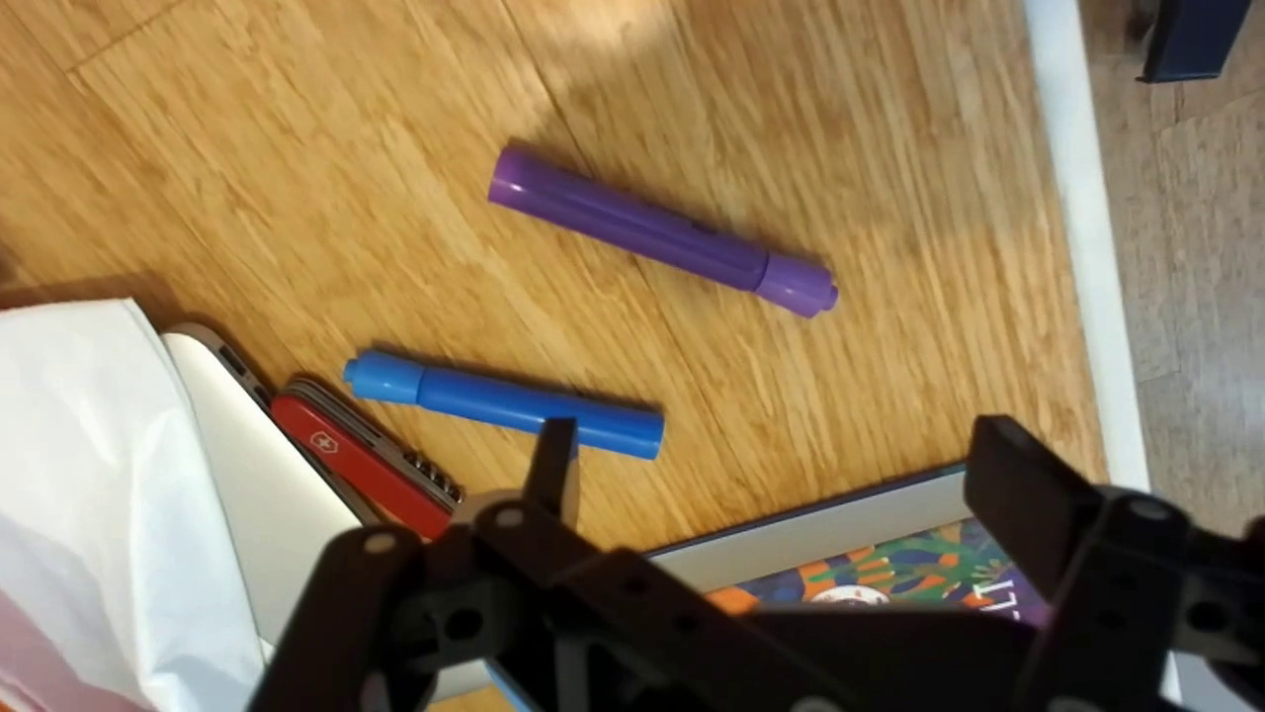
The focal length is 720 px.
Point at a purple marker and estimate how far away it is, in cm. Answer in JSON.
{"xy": [662, 232], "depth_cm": 24.2}
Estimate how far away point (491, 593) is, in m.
0.112
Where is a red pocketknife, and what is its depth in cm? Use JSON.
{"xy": [361, 465], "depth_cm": 28.3}
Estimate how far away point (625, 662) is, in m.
0.084
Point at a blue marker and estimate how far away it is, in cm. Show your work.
Location: (504, 403)
Endpoints: (345, 368), (662, 437)
Span in pixels = sqrt((662 - 345)^2 + (437 - 368)^2) = 324 px
True span ≈ 12.4 cm
Distance = focal length * true span / span in pixels = 720 * 12.4 / 324 = 27.6 cm
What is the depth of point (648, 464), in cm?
30.4
